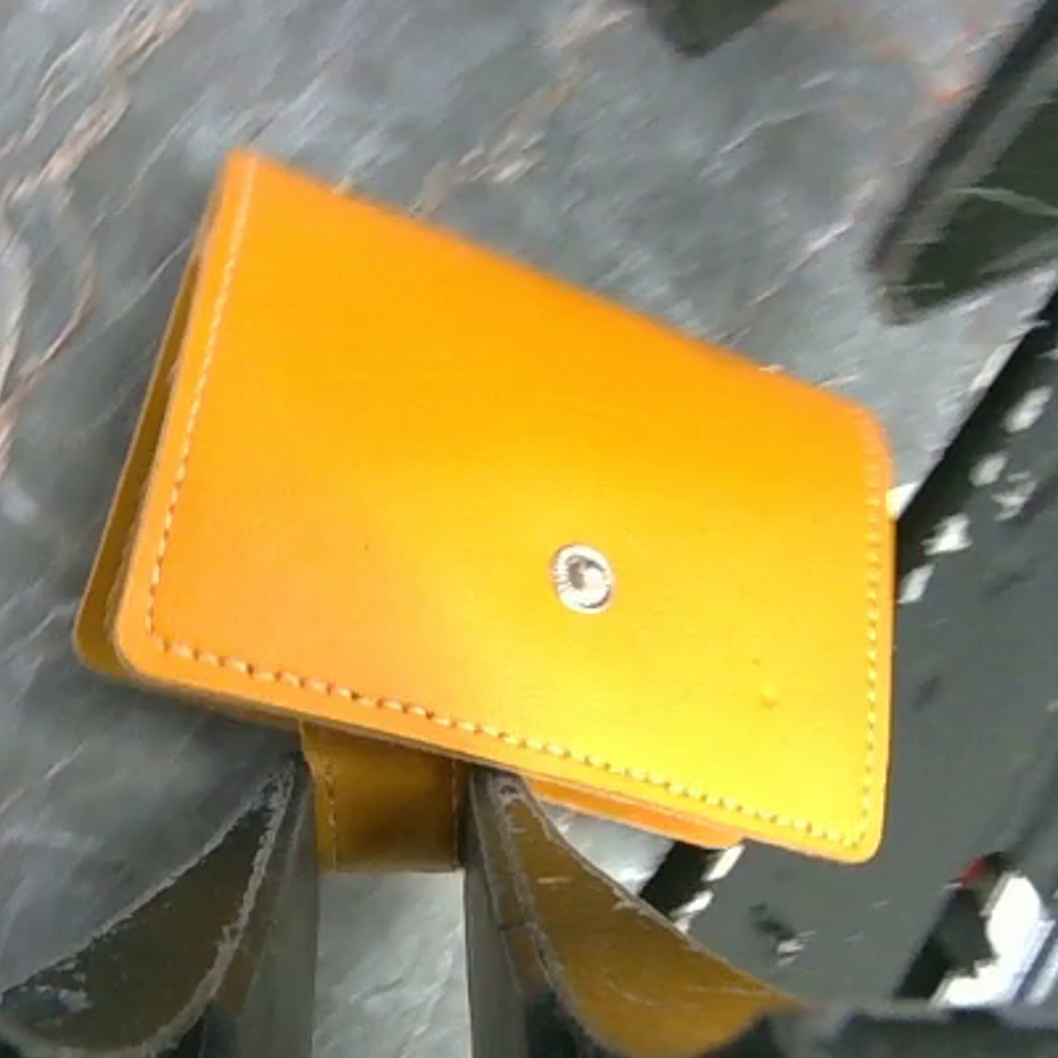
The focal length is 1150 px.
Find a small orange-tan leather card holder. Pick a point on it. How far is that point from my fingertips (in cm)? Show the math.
Where the fingertips would meet: pixel (391, 782), depth ≈ 14.9 cm
Small orange-tan leather card holder: pixel (493, 543), depth ≈ 13.7 cm
Ahead = object depth - fingertip depth = 13.7 - 14.9 = -1.2 cm
Right of the fingertips ≈ 1.2 cm
Down from the fingertips ≈ -3.0 cm
Total distance = sqrt(ahead^2 + right^2 + down^2) = sqrt((-1.2)^2 + 1.2^2 + (-3.0)^2) = 3.4 cm
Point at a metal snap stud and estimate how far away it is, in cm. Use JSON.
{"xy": [580, 567], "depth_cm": 14.1}
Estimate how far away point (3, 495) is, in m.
0.147
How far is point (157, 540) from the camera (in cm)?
12.1
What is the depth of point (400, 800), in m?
0.140
